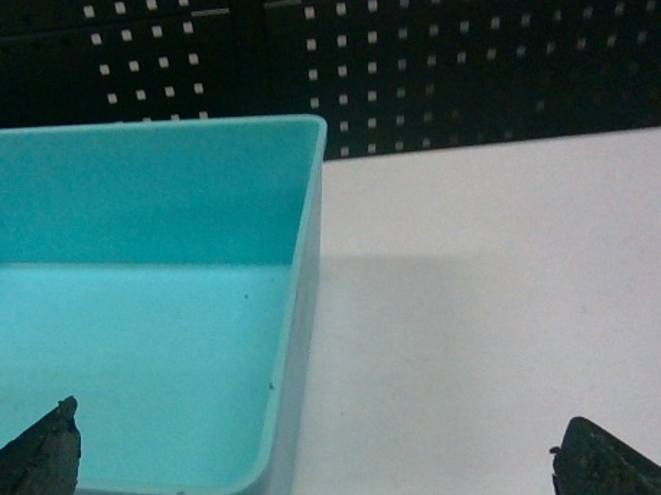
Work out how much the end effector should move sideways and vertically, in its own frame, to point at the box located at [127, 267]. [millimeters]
You'd move 112 millimeters left and 120 millimeters down.
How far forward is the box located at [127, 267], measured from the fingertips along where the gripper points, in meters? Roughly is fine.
About 0.29 meters along the axis.
